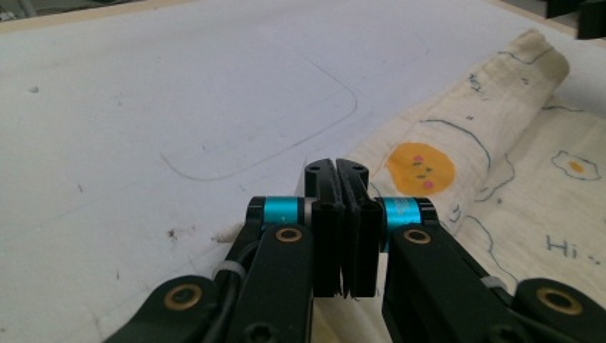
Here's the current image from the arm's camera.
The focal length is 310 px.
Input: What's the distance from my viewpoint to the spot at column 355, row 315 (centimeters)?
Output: Around 12.5 cm.
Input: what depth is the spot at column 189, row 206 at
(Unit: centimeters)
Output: It's 16.0 cm away.
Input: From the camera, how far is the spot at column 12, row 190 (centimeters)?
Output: It's 15.5 cm away.
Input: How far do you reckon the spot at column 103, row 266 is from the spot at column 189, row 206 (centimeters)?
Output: approx 4.5 cm
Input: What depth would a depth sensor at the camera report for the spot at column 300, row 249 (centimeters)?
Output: It's 6.6 cm away.
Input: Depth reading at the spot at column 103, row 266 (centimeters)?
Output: 13.5 cm from the camera.
